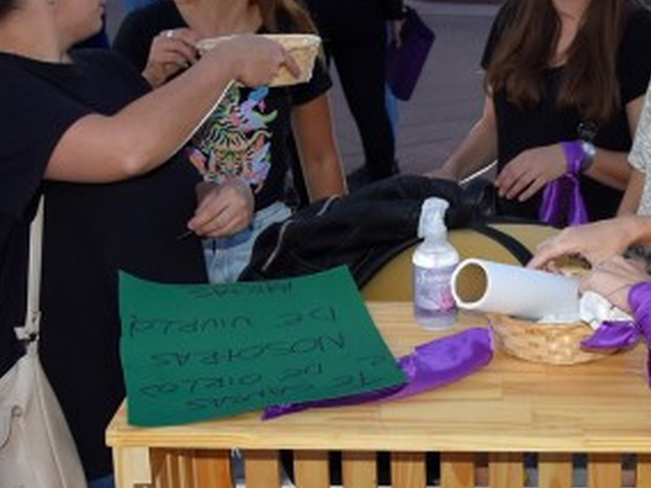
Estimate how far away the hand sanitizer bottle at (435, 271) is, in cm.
263.5
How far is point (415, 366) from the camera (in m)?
2.424
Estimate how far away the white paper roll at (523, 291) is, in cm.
244.7
